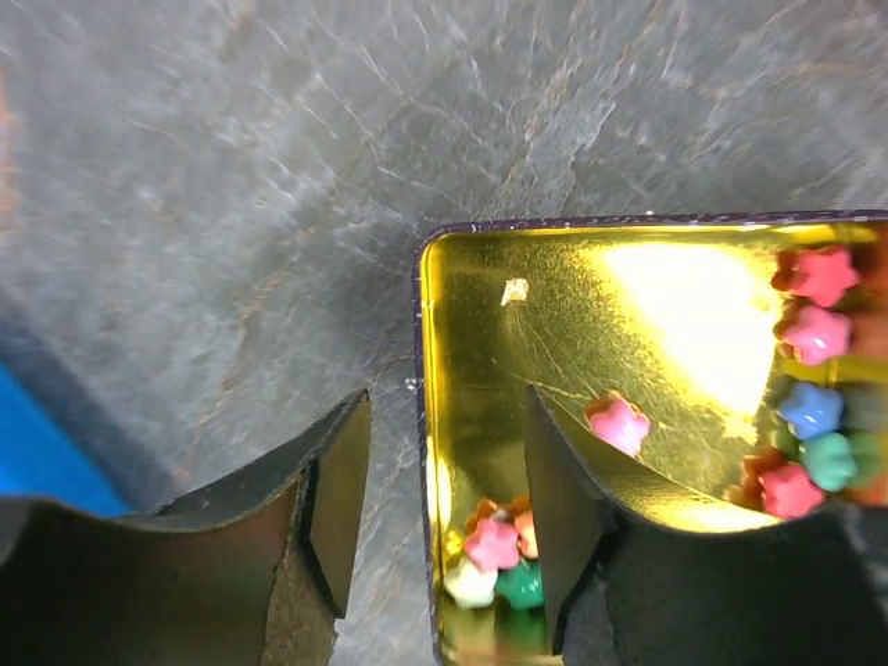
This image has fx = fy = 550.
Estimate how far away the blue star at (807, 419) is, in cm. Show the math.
True span ≈ 2.2 cm
Edges: (801, 438), (818, 387)
Span in pixels = √((818 - 801)² + (438 - 387)²) = 54 px
Depth = focal length · true span / span in pixels = 550 · 2.2 / 54 = 22.4 cm
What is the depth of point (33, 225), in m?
0.23
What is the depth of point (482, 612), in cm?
23.9
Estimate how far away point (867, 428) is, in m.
0.21
